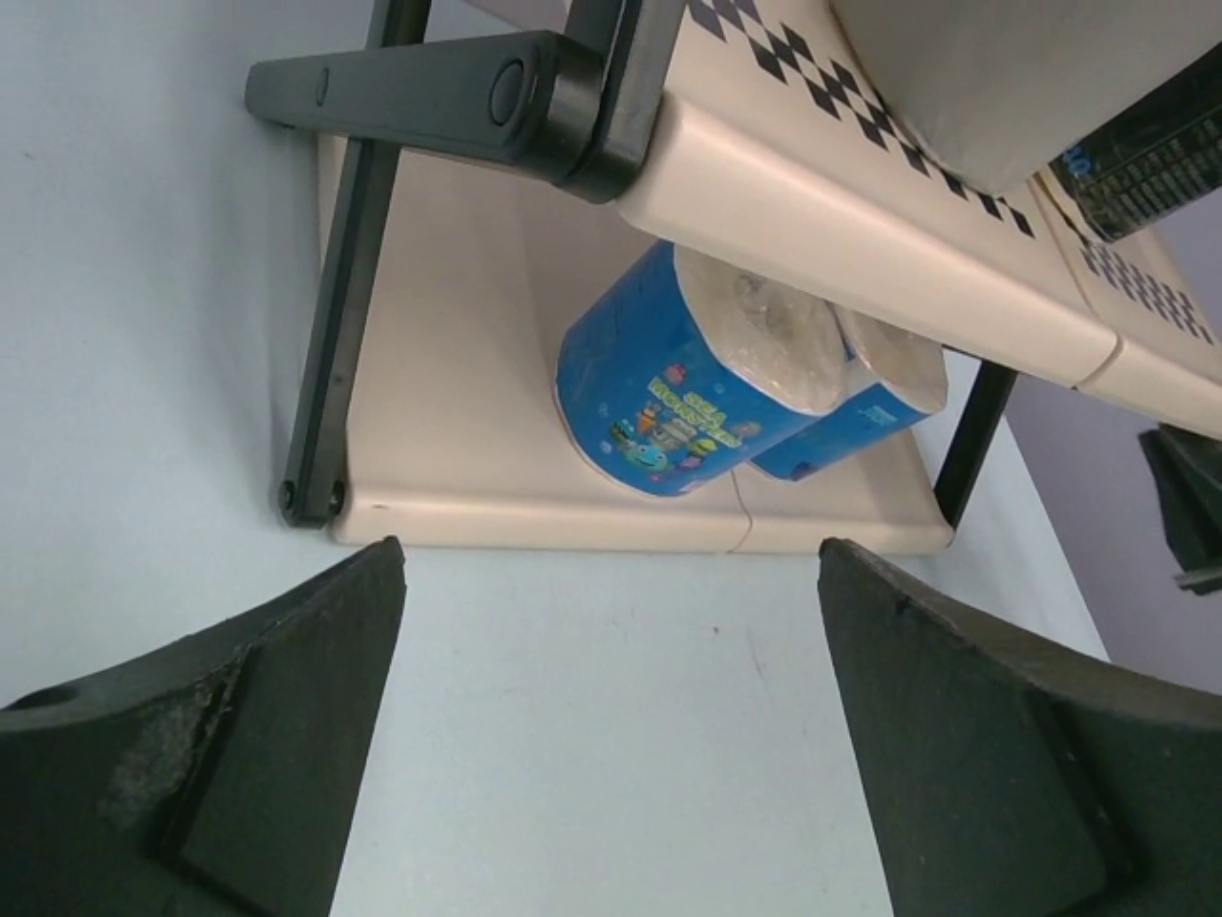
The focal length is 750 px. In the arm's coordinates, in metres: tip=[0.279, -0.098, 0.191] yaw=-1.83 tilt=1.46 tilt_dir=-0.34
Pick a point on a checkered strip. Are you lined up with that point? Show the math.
Checkered strip: pixel (783, 52)
Going straight down, the gripper lands at: (325, 725)
Error right in the image ≈ 0.032 m
Error up in the image ≈ 0.151 m
Image right, in the arm's axes = (cos(yaw), sin(yaw)) = (cos(-1.83), sin(-1.83)) = (-0.256, -0.967)
Image up, in the arm's axes = (-sin(yaw), cos(yaw)) = (0.967, -0.256)
Move = error right · image right + error up · image up = 0.032 · (-0.256, -0.967) + 0.151 · (0.967, -0.256) = (0.138, -0.070) m
Target = tip + move = (0.279, -0.098) + (0.138, -0.070) = (0.417, -0.168) m
Length of the move = √(0.138² + (-0.070)²) = 0.155 m
Lined up (within 0.02 m)? 0.155 ≥ 0.02, so no
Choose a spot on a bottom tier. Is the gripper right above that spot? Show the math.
Bottom tier: pixel (464, 459)
Going straight down, the gripper lands at: (325, 725)
Error right in the image ≈ 0.035 m
Error up in the image ≈ 0.121 m
Image right, in the arm's axes = (cos(yaw), sin(yaw)) = (cos(-1.83), sin(-1.83)) = (-0.256, -0.967)
Image up, in the arm's axes = (-sin(yaw), cos(yaw)) = (0.967, -0.256)
Move = error right · image right + error up · image up = 0.035 · (-0.256, -0.967) + 0.121 · (0.967, -0.256) = (0.108, -0.065) m
Target = tip + move = (0.279, -0.098) + (0.108, -0.065) = (0.387, -0.163) m
Length of the move = √(0.108² + (-0.065)²) = 0.126 m
Lined up (within 0.02 m)? 0.126 ≥ 0.02, so no
